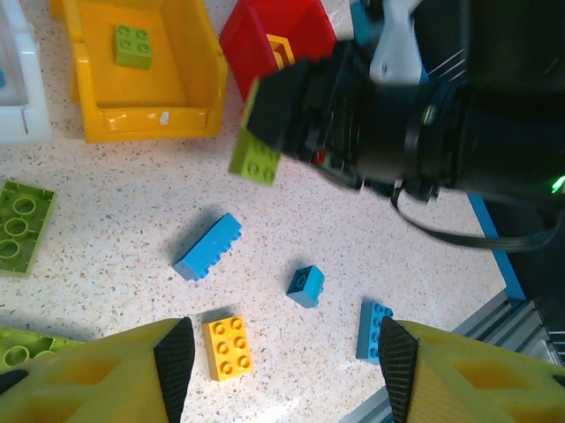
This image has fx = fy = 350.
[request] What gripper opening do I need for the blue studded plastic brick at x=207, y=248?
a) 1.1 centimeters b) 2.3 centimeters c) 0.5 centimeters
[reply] b
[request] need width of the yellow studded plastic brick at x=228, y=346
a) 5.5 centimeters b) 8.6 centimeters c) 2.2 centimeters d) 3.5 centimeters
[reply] d
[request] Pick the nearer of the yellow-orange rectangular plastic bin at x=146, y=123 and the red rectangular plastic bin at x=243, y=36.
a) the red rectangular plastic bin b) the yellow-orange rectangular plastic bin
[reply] b
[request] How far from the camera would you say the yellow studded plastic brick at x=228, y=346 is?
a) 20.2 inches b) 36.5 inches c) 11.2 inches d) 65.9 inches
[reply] c
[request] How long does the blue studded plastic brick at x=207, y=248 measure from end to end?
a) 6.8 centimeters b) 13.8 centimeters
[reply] a
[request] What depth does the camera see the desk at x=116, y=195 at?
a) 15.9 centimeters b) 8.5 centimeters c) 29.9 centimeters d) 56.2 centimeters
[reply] c
